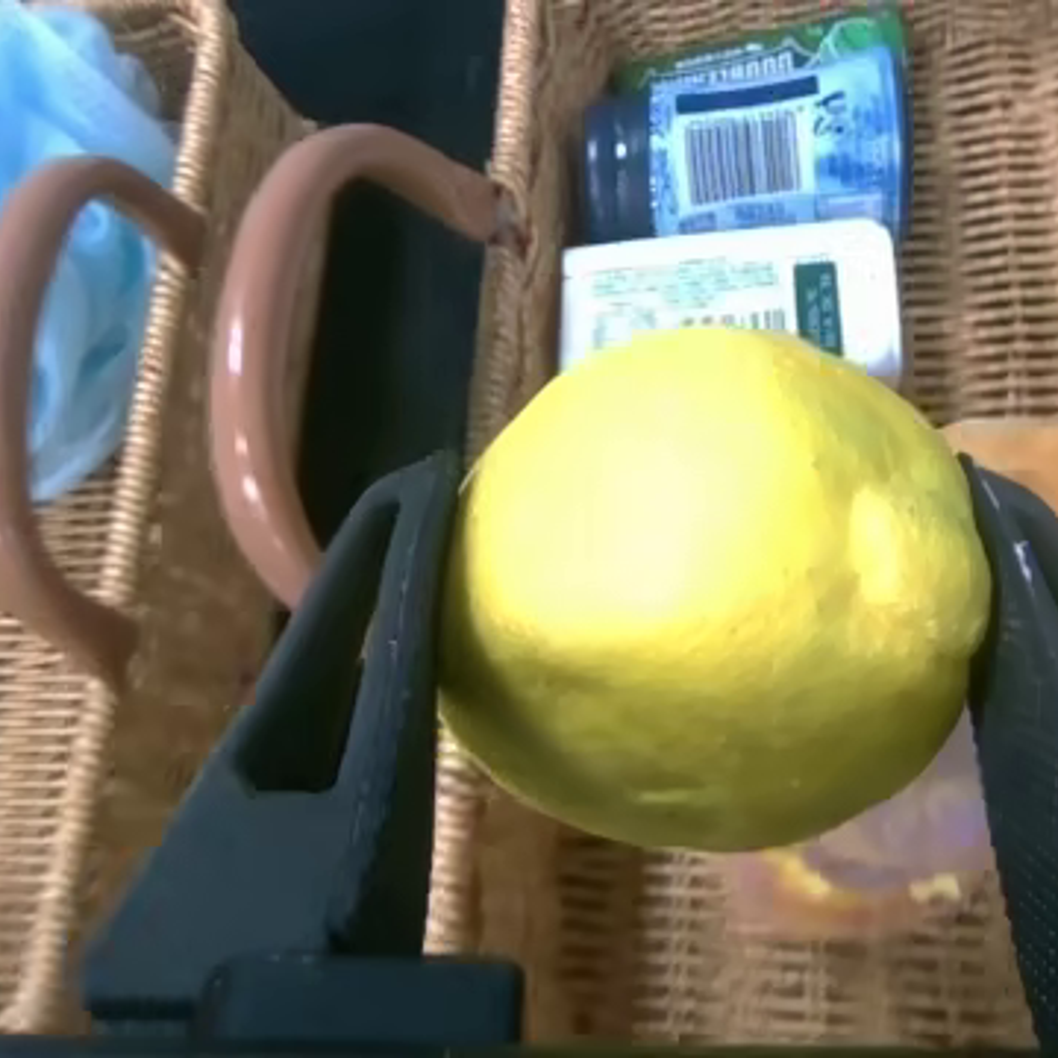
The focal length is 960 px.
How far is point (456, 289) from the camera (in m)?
0.290
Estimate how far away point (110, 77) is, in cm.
26.4
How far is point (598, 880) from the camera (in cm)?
23.1
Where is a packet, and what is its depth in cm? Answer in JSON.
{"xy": [733, 280], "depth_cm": 22.3}
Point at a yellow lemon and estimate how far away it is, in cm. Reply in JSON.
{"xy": [709, 592], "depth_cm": 9.6}
